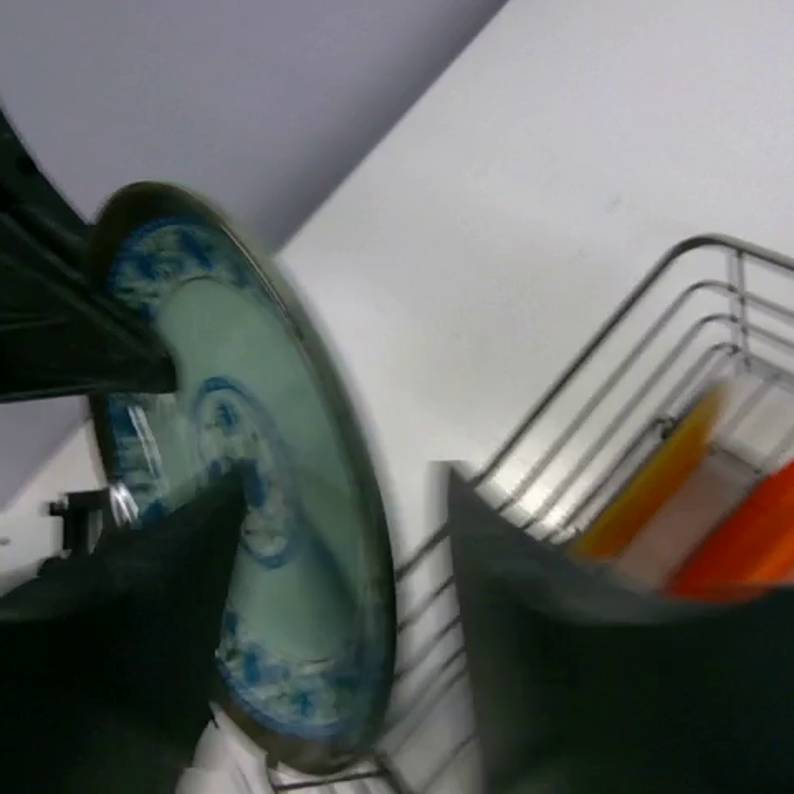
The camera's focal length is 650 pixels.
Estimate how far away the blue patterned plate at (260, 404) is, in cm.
15.9
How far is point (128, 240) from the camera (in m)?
0.175
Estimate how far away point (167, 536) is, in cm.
9.7
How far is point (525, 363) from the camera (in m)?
0.516
